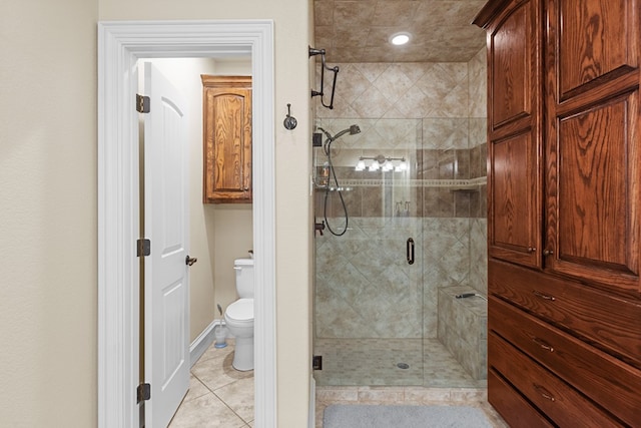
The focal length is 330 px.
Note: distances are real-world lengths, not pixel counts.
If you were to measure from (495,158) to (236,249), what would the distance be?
2.43 meters

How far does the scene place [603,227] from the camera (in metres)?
1.12

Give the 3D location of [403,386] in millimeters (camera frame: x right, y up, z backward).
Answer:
(576, -1201, -2283)

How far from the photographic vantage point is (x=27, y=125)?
1.13 meters

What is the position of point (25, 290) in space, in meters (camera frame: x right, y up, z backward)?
(-1.01, -0.26, -1.12)

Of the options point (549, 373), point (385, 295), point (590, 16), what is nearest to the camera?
point (590, 16)

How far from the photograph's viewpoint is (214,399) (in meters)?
2.18

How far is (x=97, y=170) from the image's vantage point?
151 centimetres

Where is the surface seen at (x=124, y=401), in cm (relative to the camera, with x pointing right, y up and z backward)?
(-91, -88, -153)

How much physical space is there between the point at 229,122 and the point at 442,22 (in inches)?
76.8

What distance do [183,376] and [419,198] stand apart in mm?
2211

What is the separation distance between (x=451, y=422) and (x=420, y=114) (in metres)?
2.57

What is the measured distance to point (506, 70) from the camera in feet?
5.42

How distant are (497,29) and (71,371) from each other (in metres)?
2.58

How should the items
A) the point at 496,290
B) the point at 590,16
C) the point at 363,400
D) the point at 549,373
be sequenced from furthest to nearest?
the point at 363,400 → the point at 496,290 → the point at 549,373 → the point at 590,16

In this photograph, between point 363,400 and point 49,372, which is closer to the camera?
point 49,372

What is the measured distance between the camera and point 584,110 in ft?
3.92

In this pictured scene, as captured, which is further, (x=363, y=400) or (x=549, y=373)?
(x=363, y=400)

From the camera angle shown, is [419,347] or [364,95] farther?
[364,95]

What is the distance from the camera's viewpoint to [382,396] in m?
2.25

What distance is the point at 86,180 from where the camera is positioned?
4.73 ft

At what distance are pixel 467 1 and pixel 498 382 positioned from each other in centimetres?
247

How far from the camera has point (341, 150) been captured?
2732 mm
